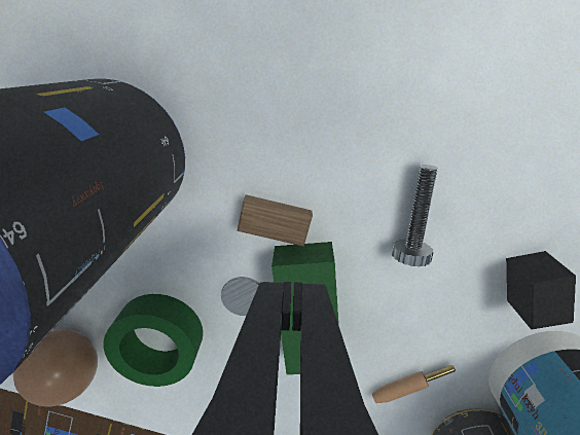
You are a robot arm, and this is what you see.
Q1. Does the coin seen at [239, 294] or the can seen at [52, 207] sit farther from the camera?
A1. coin

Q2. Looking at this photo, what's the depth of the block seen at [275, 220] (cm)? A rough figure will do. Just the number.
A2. 19

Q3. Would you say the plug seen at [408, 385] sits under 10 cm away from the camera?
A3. No.

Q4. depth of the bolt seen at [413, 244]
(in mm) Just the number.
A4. 185

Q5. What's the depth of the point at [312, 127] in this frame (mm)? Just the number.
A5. 179

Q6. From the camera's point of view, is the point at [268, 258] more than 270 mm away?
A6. No.

